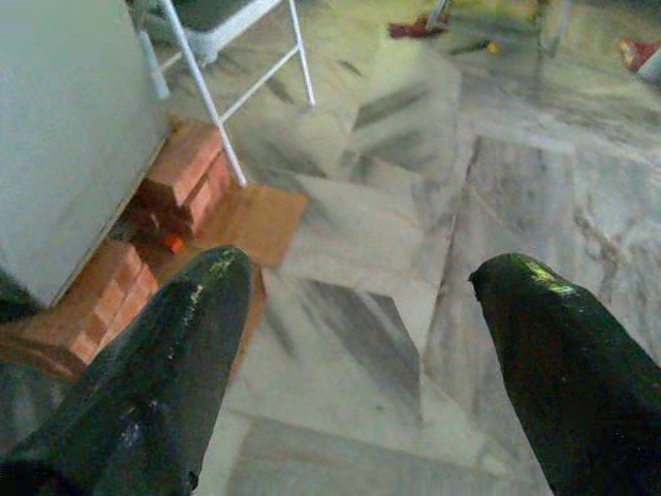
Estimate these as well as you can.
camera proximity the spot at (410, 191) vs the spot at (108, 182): The spot at (108, 182)
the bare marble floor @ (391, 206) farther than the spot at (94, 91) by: 0.457 metres
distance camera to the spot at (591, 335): 0.066 metres
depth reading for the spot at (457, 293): 0.981 metres
